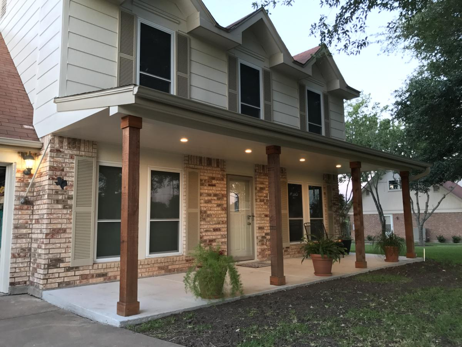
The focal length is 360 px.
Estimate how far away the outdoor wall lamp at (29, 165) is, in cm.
593.4
